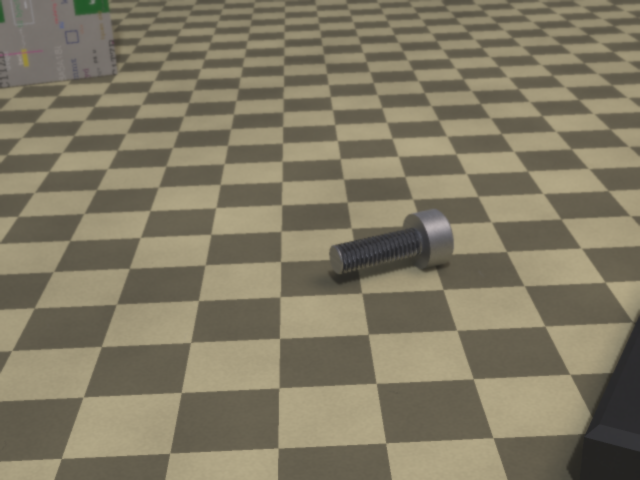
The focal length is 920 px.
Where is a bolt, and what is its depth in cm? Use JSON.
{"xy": [413, 242], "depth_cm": 24.3}
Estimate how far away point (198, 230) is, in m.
0.278
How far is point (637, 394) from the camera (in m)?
0.167
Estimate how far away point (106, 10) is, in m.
0.446
